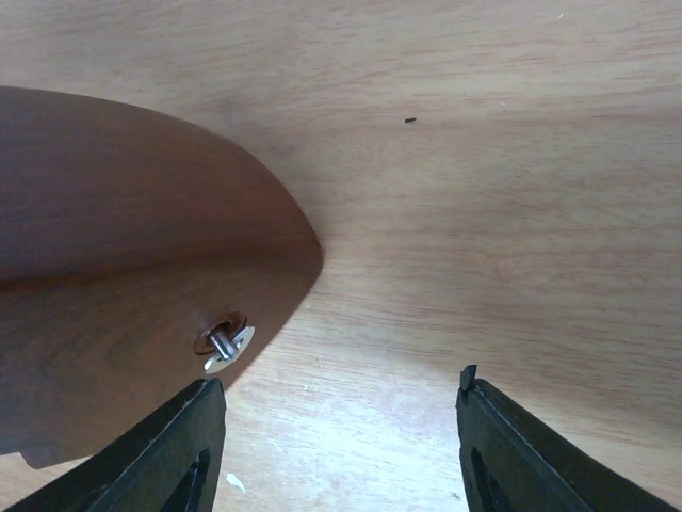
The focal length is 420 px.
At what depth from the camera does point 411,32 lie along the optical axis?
0.154m

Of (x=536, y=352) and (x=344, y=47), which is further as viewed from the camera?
(x=344, y=47)

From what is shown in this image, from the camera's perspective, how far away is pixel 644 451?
121 mm

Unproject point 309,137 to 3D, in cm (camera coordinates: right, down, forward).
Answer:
(-1.1, -4.6, 16.8)

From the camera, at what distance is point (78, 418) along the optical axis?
104 mm

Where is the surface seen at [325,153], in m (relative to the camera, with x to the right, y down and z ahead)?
(-0.005, -0.039, 0.165)

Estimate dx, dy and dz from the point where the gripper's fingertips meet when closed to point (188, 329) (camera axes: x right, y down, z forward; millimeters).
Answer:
(-39, -14, 13)

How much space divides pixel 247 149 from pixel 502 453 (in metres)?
0.150

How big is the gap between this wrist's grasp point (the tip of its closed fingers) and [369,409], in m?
0.064

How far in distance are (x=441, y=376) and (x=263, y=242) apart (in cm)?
7.6

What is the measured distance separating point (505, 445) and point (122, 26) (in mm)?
248

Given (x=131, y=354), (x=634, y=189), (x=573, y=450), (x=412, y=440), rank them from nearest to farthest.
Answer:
(x=573, y=450) < (x=131, y=354) < (x=634, y=189) < (x=412, y=440)

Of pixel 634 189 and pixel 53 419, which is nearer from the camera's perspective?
pixel 53 419

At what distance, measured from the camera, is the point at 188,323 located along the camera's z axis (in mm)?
107

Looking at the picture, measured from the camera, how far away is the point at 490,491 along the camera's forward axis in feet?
0.257

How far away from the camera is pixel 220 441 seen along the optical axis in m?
0.093

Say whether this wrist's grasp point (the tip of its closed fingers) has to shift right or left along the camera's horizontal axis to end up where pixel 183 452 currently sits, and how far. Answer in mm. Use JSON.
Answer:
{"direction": "left", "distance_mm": 27}

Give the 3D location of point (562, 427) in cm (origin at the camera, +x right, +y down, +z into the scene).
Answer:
(7.0, 5.4, 13.0)

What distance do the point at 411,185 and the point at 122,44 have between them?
0.560 ft

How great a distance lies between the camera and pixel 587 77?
13.1cm

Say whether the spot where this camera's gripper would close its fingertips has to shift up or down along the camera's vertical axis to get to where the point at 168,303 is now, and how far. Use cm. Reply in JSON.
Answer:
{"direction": "up", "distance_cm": 2.2}

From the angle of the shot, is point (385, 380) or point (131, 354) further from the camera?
point (385, 380)

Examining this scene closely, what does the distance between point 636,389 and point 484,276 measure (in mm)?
54

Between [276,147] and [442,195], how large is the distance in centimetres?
7.2

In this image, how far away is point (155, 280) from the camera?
91mm

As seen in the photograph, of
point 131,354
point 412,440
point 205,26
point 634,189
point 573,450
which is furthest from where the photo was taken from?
point 205,26

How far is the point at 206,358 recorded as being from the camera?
12.5cm
